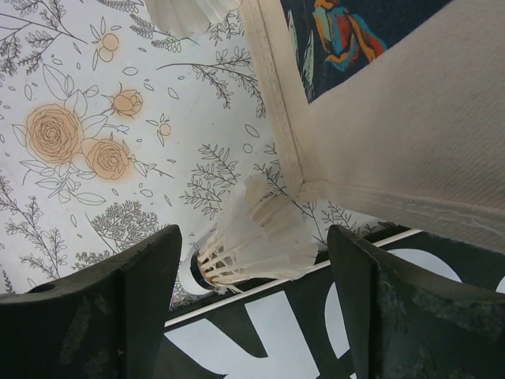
### Give the straight-line distance between the small white feather shuttlecock at [256, 237] and the tool tip.
0.3 centimetres away.

